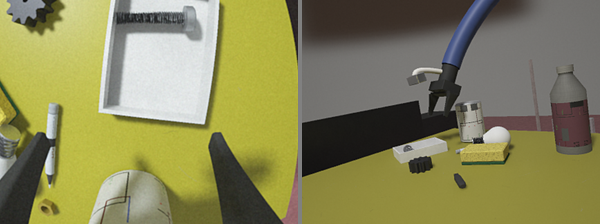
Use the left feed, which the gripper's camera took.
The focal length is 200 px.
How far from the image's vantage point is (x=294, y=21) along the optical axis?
1.182 ft

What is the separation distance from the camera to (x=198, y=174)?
20.1 cm

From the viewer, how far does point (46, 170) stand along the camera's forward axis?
18.4 centimetres

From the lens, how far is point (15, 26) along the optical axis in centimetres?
15.9

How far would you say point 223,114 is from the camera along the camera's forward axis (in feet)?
0.615

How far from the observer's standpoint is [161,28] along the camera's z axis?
0.541 ft

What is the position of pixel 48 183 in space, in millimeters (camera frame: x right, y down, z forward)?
(-116, 84, 198)

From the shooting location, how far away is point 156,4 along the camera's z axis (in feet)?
0.525

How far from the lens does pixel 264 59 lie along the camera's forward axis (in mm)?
177

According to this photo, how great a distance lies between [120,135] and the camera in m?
0.188
